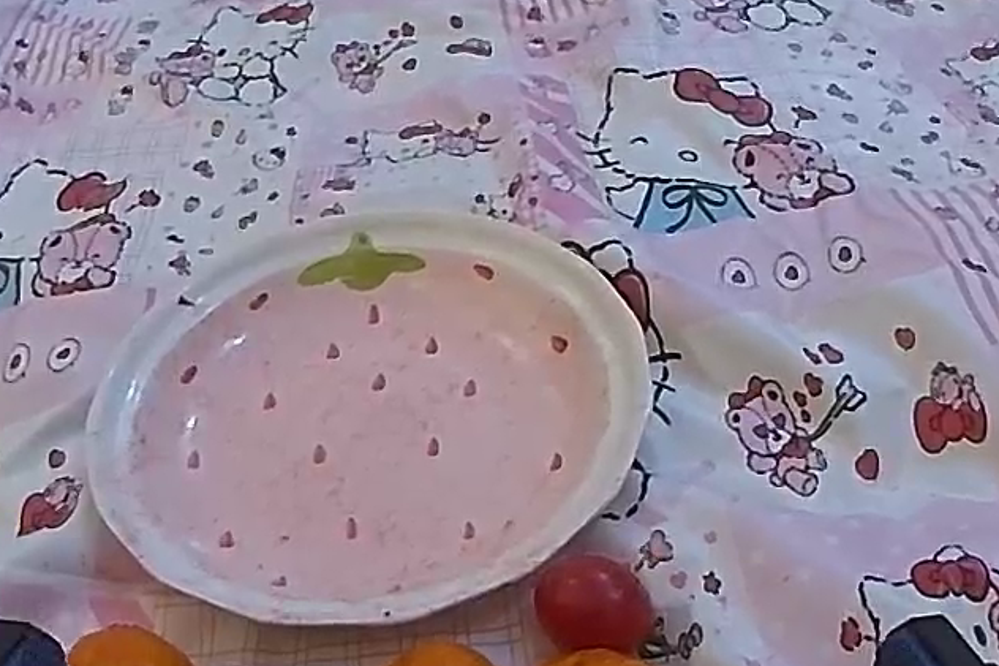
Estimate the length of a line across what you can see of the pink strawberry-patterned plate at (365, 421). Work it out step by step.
Physical span ≈ 19.6 cm
Opposite edges: (92, 418), (645, 418)
Apparent span = 645 - 92 = 553 px
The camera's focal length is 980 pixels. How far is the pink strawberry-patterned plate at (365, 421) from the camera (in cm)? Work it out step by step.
Distance from the camera = focal length × physical span / apparent span = 980 × 19.6 / 553 = 34.7 cm
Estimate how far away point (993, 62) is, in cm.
46.4
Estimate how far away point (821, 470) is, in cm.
31.1
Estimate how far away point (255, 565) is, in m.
0.309
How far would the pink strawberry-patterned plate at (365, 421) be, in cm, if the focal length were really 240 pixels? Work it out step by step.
Distance from the camera = focal length × physical span / apparent span = 240 × 19.6 / 553 = 8.5 cm
